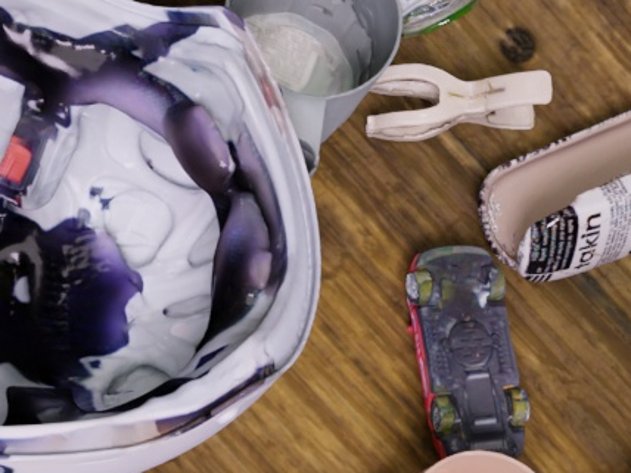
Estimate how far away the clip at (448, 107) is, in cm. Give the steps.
Opposite edges: (371, 90), (553, 90)
Actual size ≈ 9.8 cm
Apparent size = 553 - 371 = 182 px
Focal length ≈ 1350 px
Depth = focal length · actual size / apparent size = 1350 · 9.8 / 182 = 72.7 cm
